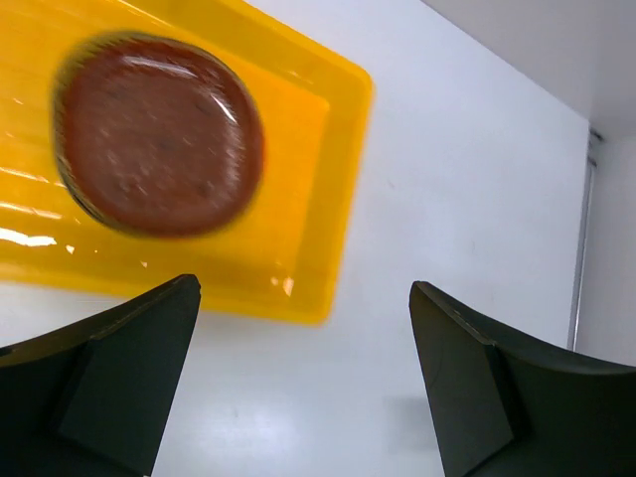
Tell me the distance from the camera to the spot at pixel (497,246). In mm, please.
Answer:
About 580 mm
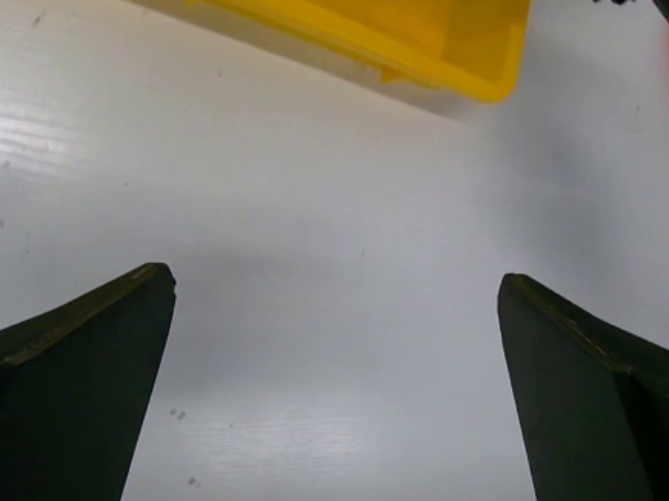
Tell me the distance from the camera to the spot at pixel (486,175). In mm, please.
Answer:
About 426 mm
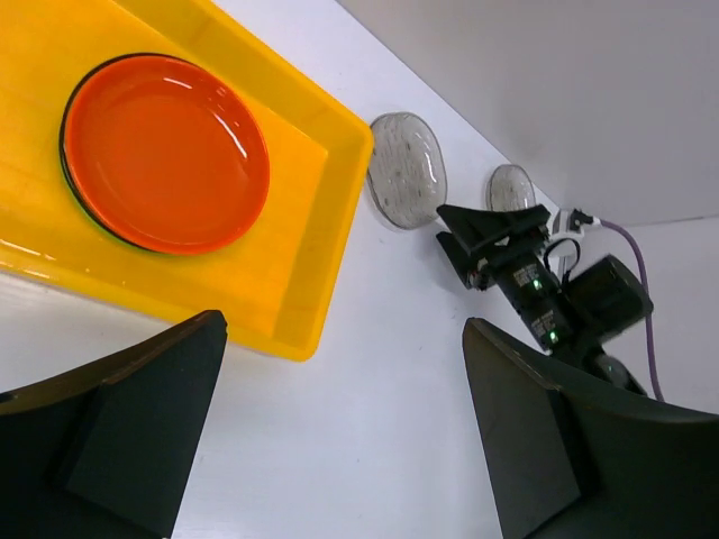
Tell me the distance from the camera to the spot at pixel (53,96). In mm, please.
Answer:
About 319 mm
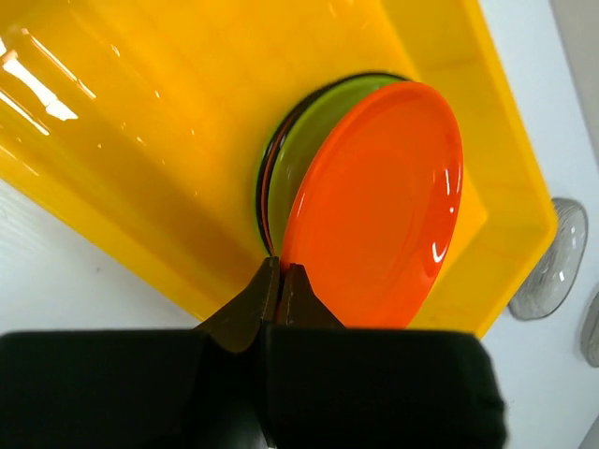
Tell me the distance from the camera to the spot at pixel (359,52). In mm, please.
Answer:
About 252 mm
